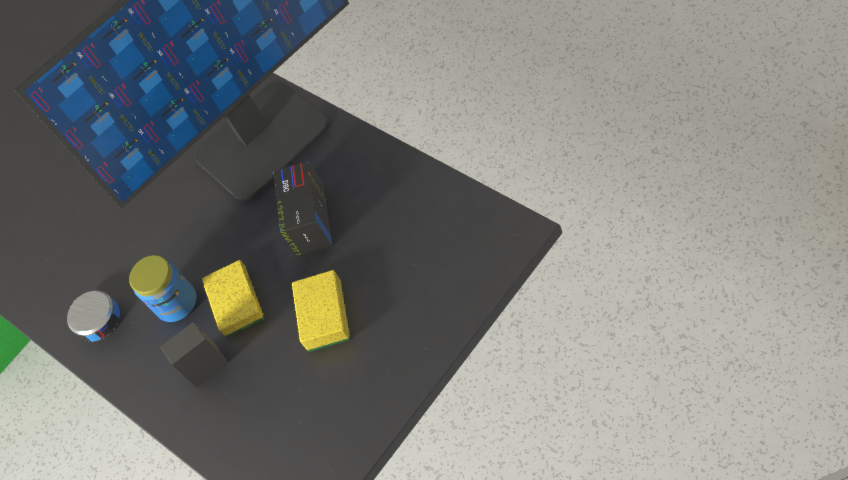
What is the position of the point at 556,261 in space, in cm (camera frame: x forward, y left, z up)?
(292.2, -32.4, -5.3)

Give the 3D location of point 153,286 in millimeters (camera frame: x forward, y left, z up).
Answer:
(1938, 438, -75)

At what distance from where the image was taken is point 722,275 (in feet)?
9.156

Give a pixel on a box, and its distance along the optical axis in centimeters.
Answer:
[194, 354], 189.0 centimeters

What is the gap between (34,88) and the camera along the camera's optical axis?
69.51 inches

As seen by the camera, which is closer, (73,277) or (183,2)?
(183,2)

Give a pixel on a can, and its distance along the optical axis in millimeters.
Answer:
[93,315], 2032 millimeters

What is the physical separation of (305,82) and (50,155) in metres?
1.225

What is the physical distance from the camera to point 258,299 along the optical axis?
200.4 centimetres

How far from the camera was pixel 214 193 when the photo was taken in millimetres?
2142

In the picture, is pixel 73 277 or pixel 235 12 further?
pixel 73 277

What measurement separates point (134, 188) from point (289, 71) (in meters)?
1.498

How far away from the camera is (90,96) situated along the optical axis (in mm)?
1845

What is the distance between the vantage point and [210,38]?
6.388ft

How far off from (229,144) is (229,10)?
1.019 feet

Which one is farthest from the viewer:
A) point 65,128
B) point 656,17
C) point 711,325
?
point 656,17

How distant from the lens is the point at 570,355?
2.788 meters

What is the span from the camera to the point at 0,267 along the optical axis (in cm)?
218.4

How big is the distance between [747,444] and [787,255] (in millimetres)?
473
